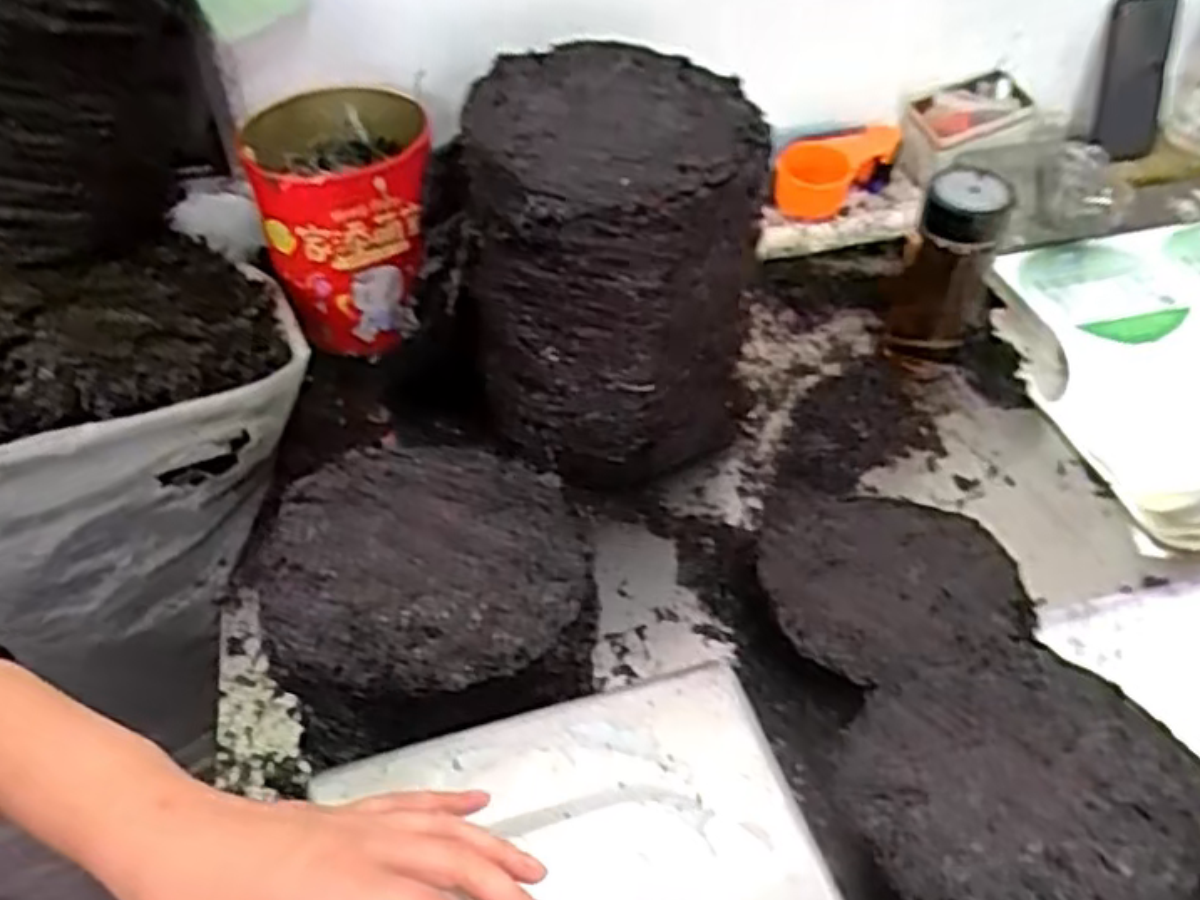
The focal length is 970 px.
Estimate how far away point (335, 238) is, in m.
0.84
